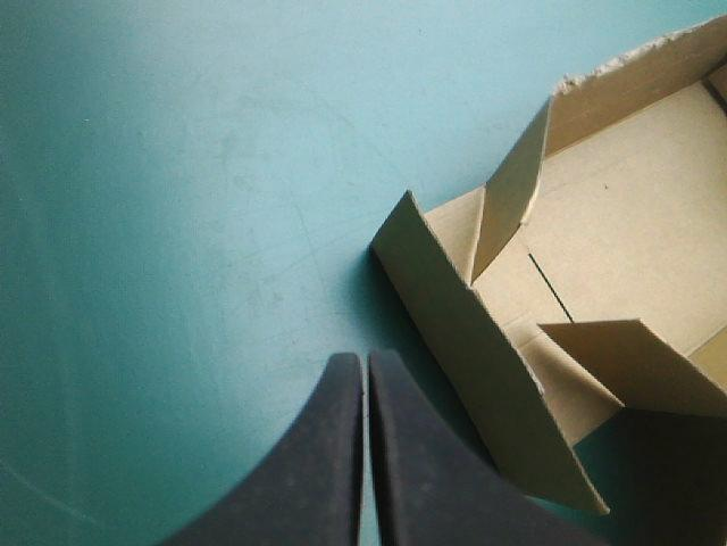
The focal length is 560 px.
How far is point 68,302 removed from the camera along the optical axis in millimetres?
334

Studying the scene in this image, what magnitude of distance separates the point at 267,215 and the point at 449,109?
173mm

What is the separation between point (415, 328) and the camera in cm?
37.9

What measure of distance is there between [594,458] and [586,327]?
4.20 inches

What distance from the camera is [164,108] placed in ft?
1.271

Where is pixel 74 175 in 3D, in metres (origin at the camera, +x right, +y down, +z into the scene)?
(-0.180, -0.044, 0.359)

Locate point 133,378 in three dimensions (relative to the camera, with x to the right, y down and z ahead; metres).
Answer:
(-0.131, 0.077, 0.329)

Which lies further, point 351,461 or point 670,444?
point 670,444

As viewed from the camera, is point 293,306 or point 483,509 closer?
point 483,509

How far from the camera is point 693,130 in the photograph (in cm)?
48.5

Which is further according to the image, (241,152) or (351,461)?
(241,152)

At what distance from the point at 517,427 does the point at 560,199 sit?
192mm

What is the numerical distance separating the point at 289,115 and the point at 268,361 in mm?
178

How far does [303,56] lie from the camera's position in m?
0.431

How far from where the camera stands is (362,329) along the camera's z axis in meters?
0.370

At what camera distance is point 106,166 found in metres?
0.366

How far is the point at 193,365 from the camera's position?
0.338 metres

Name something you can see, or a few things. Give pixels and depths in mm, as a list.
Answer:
- box [636,228]: 443 mm
